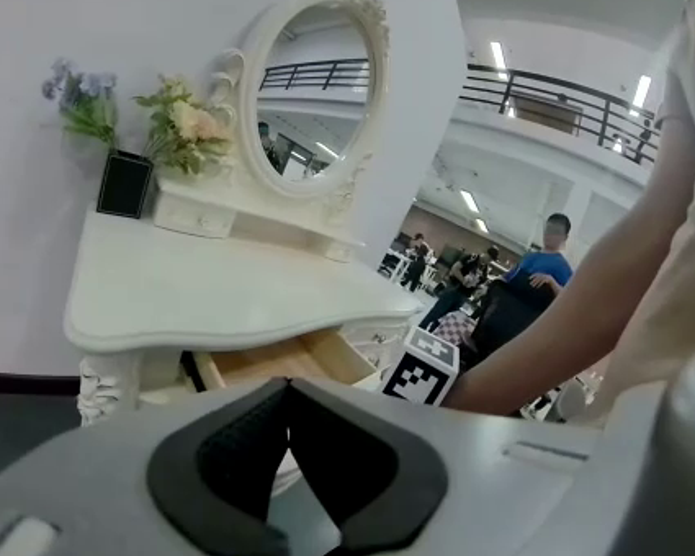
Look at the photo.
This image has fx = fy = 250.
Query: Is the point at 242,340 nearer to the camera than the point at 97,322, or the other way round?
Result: That would be the point at 97,322.
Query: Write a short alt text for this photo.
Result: A gripper in front of a white dressing table with an oval mirror, flowers and an open drawer.
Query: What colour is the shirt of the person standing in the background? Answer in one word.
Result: Blue
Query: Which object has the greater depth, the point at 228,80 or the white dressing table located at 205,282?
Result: That's the point at 228,80.
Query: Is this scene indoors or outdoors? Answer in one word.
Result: Indoors
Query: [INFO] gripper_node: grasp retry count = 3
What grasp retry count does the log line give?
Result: 3 retries
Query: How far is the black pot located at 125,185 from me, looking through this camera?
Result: About 321 millimetres.
